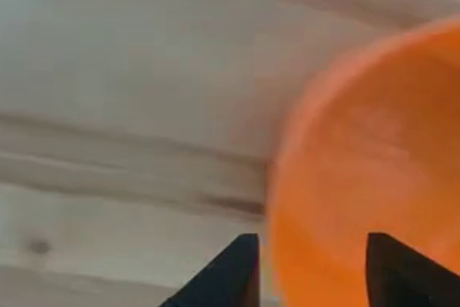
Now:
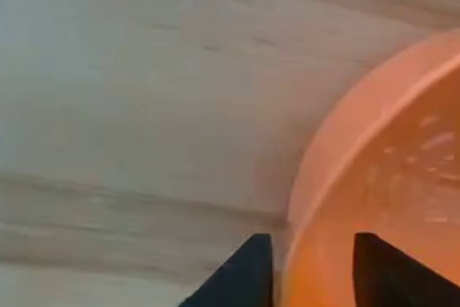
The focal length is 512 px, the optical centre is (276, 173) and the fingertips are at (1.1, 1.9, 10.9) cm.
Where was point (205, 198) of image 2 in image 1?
[209, 145]
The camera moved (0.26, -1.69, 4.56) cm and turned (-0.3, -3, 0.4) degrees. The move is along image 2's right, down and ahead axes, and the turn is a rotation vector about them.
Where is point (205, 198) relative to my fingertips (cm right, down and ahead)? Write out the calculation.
Same point in image 1: (209, 145)
Lens distortion: small
Corrected for the turn = (209, 145) rotated by (0.3, 3, -0.4) degrees = (236, 143)
Parallax in y = 143 - 198 = -55 px
Pixels from centre = 143 - 173 = -30 px
Depth = (focal length * move down - pixels from centre * move ahead) / parallax = (512 * (-1.69) - (-30) * 4.56) / (-55) = (-865.28 - (-136.8)) / (-55) = -728.48 / (-55) = 13.2 cm
Right of the camera = (x - centre x) * depth / focal length = (205 - 276) * 13.2 / 512 = -1.8 cm
Down from the camera = (y - centre y) * depth / focal length = (198 - 173) * 13.2 / 512 = 0.6 cm
From the fingertips = (right, down, depth) - fingertips = (-1.8, 0.6, 13.2) - (1.1, 1.9, 10.9) = (-2.9, -1.3, 2.3) cm
Would the fingertips close on that exact spot? no
